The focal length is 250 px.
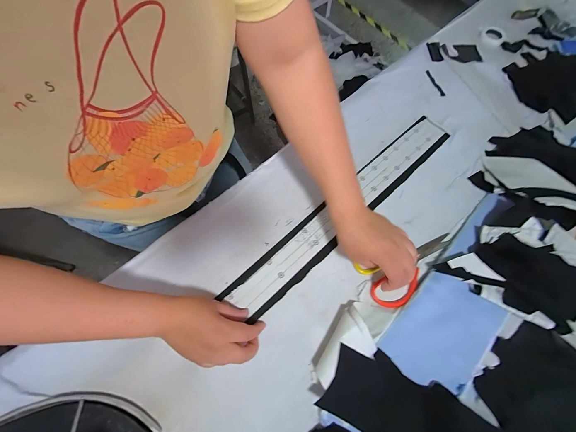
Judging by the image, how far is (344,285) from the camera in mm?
400

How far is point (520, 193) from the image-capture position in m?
0.412

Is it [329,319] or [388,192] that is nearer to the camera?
[329,319]

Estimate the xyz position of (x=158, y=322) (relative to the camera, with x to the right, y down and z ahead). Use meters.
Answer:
(-0.154, 0.126, 0.293)

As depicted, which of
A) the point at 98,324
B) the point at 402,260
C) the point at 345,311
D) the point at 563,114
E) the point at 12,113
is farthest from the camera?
the point at 563,114

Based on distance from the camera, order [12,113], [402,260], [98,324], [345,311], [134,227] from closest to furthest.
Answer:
1. [12,113]
2. [98,324]
3. [402,260]
4. [345,311]
5. [134,227]

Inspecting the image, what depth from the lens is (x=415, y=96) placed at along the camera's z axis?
55.6cm

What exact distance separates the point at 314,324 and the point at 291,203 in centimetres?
20.1

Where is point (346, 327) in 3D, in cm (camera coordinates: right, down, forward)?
(8.0, 15.3, 33.8)

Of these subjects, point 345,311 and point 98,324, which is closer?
point 98,324

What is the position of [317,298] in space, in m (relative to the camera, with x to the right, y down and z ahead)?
(0.046, 0.130, 0.388)

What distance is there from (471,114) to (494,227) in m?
0.289

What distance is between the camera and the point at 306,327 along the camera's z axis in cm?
37.1

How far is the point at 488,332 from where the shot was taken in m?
0.364

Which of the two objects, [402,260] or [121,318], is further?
[402,260]

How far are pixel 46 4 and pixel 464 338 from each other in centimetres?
54.0

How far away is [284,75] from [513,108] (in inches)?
22.81

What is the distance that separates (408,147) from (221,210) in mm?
389

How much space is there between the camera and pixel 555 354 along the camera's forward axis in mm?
365

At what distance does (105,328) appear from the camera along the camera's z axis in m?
0.267

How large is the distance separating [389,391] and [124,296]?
1.183 feet

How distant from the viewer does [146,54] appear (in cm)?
17.8

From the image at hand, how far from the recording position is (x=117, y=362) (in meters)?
0.347
